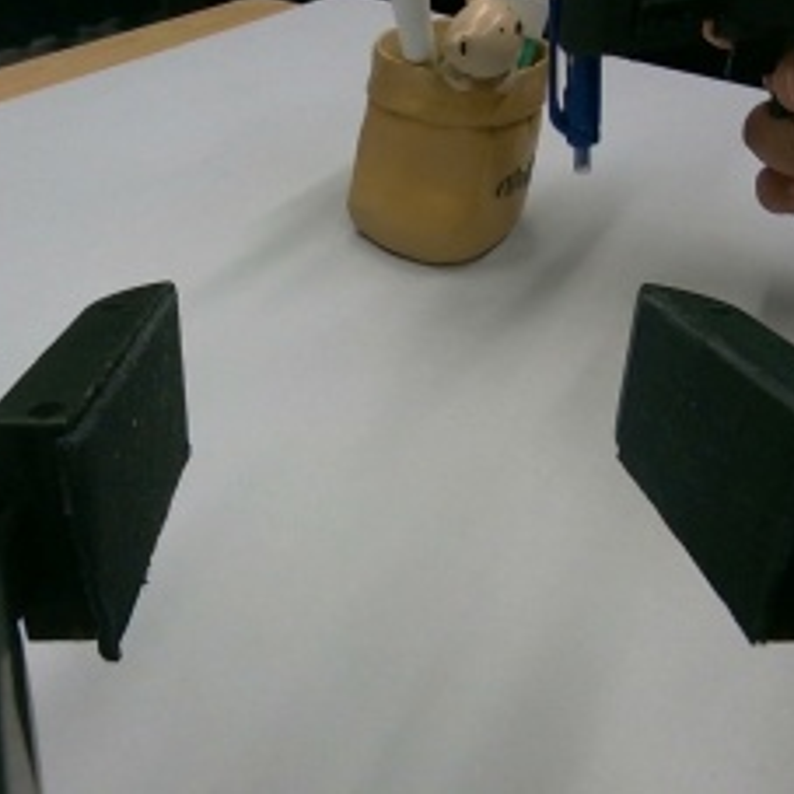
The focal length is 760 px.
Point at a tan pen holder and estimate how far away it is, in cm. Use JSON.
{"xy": [445, 155], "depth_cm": 29.0}
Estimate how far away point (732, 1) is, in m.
0.209
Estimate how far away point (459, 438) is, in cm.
24.4
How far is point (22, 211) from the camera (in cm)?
33.9
